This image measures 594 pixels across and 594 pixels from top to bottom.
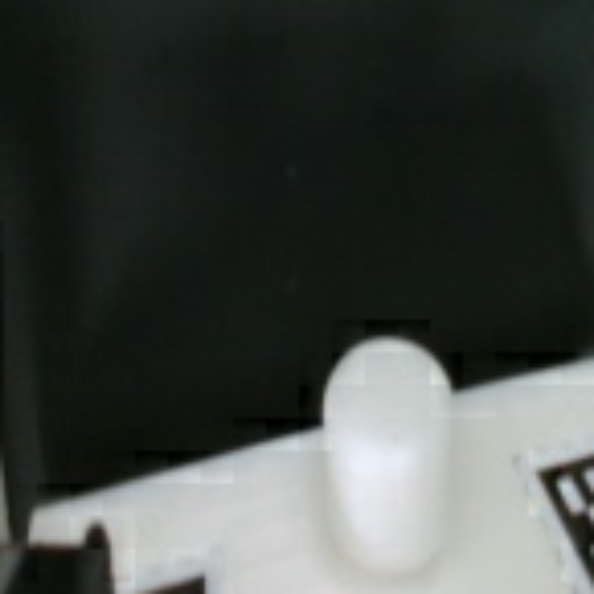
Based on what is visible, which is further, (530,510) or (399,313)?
(399,313)

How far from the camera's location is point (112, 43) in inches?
4.03

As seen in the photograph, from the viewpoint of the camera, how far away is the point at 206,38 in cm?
10.4

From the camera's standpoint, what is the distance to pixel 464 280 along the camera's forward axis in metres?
0.123

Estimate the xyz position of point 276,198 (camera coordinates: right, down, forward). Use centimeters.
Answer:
(-0.4, -1.0, 11.3)

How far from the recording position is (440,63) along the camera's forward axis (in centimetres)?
11.2

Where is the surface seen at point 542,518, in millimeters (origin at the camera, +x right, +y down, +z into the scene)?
(37, 19, 96)

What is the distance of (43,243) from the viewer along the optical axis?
0.355 ft

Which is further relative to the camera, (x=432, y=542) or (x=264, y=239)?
(x=264, y=239)

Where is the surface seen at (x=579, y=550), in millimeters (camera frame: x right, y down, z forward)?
(41, 21, 93)

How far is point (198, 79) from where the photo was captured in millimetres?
106

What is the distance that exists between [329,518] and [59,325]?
49mm

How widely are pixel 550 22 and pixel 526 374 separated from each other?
4.0 cm

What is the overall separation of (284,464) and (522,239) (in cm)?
5.2

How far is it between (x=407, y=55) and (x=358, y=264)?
2.3cm

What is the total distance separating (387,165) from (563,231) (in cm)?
3.8

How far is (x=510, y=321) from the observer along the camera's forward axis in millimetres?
127

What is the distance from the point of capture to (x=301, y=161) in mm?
112

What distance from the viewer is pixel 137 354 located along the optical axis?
115 mm
